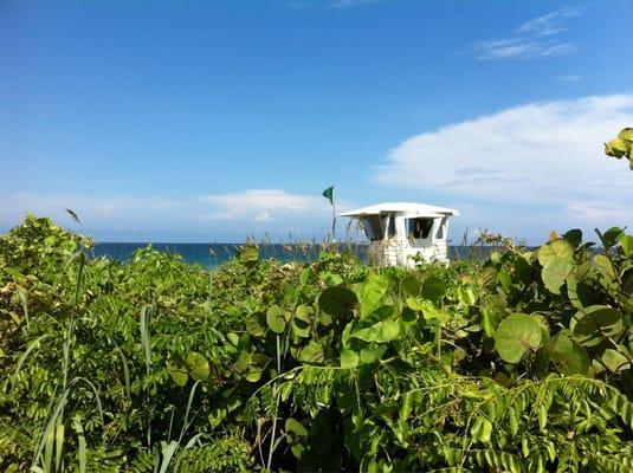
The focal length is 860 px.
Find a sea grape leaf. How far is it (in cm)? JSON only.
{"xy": [517, 337], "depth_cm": 324.0}
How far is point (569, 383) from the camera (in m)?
3.065
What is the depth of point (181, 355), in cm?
345.4
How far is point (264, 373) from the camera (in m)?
3.526
